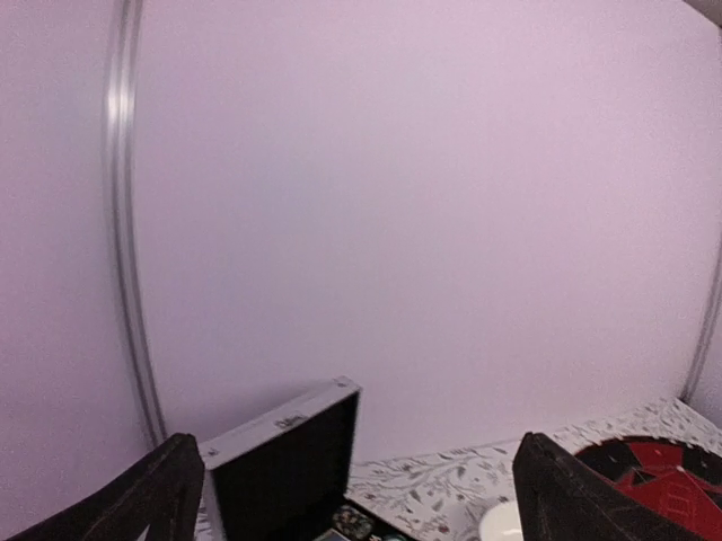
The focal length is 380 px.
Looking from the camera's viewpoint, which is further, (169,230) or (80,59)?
(169,230)

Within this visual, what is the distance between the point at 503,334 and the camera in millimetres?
594

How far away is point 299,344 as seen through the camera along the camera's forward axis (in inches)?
21.64

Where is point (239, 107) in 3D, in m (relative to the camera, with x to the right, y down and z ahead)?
(-0.156, -0.209, 0.466)

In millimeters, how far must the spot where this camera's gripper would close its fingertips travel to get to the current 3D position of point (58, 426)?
394

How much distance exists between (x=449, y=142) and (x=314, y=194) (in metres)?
0.203

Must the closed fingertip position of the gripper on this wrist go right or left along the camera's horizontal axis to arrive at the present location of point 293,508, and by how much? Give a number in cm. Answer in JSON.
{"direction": "left", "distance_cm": 7.8}

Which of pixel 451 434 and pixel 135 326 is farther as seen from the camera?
pixel 451 434

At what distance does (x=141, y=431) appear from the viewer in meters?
0.506

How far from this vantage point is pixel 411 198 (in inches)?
20.66

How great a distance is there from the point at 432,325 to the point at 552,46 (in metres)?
0.491

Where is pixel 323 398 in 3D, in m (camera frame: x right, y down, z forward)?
(-0.037, 0.146, 0.403)

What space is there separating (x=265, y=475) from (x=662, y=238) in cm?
80.0

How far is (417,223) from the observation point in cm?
53.4

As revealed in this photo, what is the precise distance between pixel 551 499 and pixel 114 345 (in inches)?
21.44

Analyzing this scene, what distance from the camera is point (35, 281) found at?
288 mm

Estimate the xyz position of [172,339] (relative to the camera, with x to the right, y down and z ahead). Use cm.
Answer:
(-27.5, 11.1, 52.1)

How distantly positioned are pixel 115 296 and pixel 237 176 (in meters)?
0.243

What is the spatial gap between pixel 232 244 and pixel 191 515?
451mm

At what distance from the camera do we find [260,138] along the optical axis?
47.9 centimetres

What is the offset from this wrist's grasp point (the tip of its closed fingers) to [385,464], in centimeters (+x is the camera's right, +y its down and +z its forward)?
(4.8, 29.2, 50.7)

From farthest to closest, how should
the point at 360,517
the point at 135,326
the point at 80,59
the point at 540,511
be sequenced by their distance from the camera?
the point at 135,326 > the point at 360,517 > the point at 80,59 > the point at 540,511

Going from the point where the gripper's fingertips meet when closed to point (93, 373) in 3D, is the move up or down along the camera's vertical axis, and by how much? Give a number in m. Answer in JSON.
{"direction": "down", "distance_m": 0.083}

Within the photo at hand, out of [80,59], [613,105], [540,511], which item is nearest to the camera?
[540,511]

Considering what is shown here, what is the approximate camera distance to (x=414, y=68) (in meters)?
0.483

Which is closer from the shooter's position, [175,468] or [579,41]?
[175,468]

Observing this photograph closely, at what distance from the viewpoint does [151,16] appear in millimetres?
411
